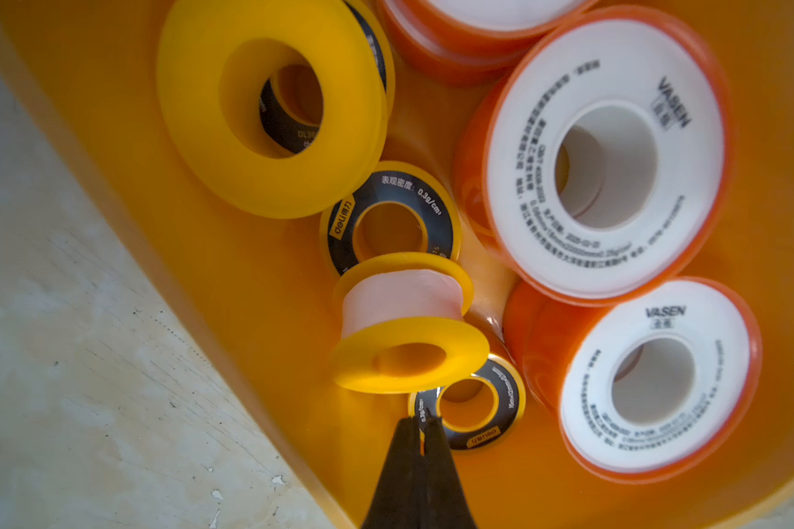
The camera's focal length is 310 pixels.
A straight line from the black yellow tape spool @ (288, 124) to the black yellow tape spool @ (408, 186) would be 44mm long.
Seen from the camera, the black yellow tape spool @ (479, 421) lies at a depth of 139mm.
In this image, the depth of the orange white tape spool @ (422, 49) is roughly 89mm.
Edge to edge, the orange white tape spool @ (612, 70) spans 68mm.
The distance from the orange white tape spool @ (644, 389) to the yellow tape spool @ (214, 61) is 163mm.
